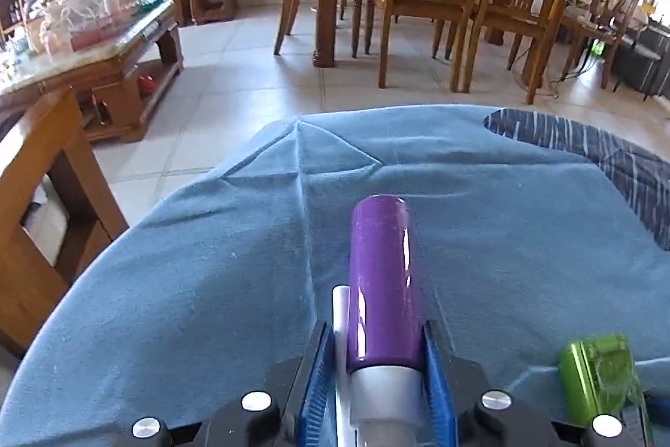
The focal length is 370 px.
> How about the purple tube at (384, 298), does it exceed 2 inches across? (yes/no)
no
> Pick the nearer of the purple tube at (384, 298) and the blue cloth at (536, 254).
the purple tube
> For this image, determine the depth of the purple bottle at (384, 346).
0.105 metres
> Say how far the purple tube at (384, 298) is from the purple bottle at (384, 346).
0.018 metres
